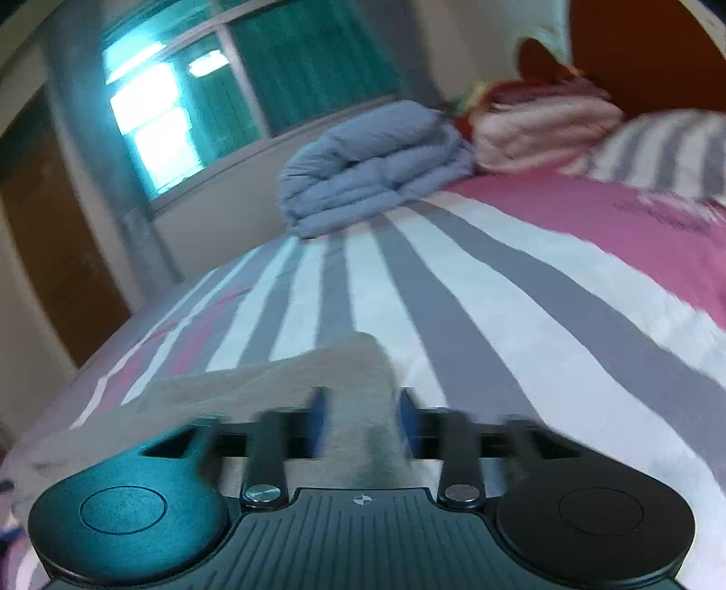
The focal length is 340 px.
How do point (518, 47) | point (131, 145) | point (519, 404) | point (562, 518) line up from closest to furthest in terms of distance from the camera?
point (562, 518)
point (519, 404)
point (518, 47)
point (131, 145)

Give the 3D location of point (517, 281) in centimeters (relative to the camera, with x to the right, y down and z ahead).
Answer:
(13.9, -2.8, 28.2)

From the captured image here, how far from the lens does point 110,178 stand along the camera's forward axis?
1281 mm

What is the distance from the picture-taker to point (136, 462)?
56mm

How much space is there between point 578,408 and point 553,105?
864 millimetres

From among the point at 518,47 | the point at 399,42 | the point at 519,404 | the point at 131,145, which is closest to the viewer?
the point at 519,404

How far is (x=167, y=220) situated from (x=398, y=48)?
1.479 metres

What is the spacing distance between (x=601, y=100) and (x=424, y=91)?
0.958 m

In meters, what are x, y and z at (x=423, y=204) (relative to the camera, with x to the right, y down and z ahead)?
(0.131, -0.238, 0.707)

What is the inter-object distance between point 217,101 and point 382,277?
1.678 meters

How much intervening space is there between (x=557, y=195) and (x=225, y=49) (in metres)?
1.813

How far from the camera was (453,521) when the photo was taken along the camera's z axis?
0.158 ft

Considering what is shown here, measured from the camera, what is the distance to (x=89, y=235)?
146.1cm

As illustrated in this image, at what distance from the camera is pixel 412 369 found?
23.5cm

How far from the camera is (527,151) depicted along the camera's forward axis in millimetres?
715

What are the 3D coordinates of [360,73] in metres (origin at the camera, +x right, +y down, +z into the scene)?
(-0.015, -1.249, 1.452)

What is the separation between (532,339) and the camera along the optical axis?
0.686ft

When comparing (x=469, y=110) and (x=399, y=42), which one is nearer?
(x=469, y=110)

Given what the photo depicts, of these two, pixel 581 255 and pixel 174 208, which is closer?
pixel 581 255

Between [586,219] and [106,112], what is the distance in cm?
206.8

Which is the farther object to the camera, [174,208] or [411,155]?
[174,208]

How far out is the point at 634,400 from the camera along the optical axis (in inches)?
5.11

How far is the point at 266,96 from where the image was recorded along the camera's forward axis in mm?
1451
